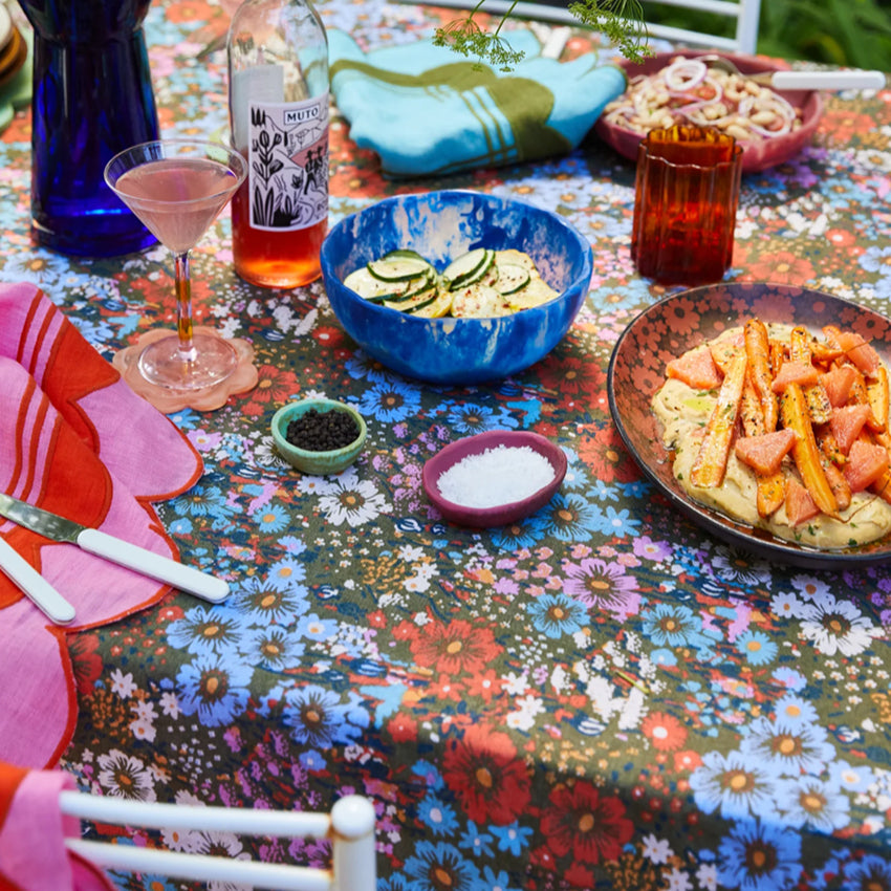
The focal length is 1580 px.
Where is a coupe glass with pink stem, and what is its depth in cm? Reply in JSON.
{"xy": [180, 225], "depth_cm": 116.5}
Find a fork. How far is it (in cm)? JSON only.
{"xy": [802, 77], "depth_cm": 154.1}
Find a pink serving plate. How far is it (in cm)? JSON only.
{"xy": [750, 150], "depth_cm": 146.9}
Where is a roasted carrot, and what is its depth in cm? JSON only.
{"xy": [756, 429], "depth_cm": 112.7}
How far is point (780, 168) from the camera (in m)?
1.54
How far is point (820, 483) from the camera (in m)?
1.08
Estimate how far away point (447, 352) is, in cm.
118.6
